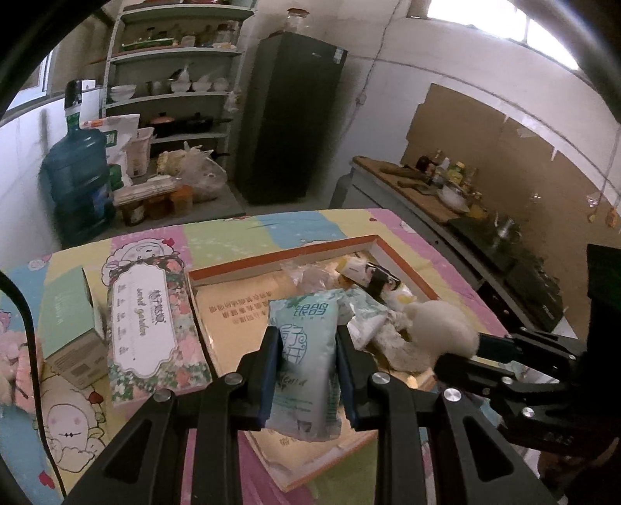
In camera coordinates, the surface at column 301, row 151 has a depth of 1.79 meters.
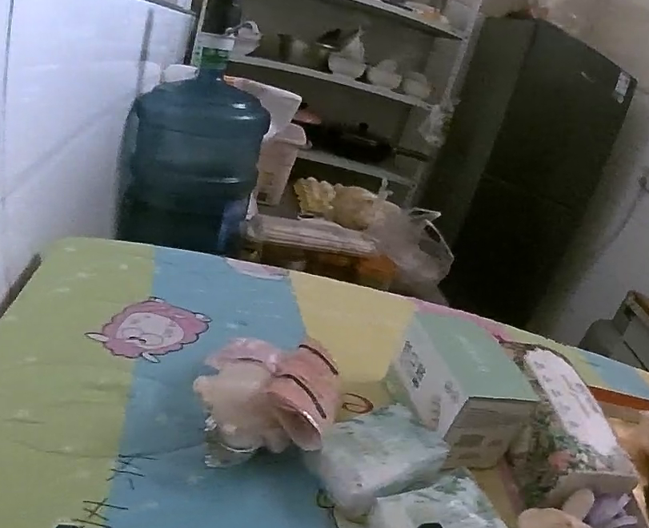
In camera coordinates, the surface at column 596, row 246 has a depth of 2.09 meters.
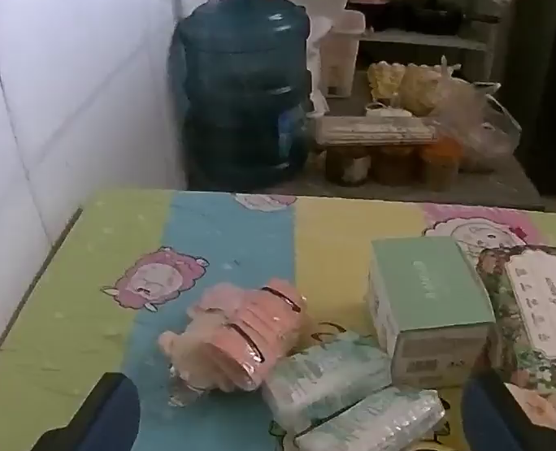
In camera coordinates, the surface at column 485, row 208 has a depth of 0.50 meters.
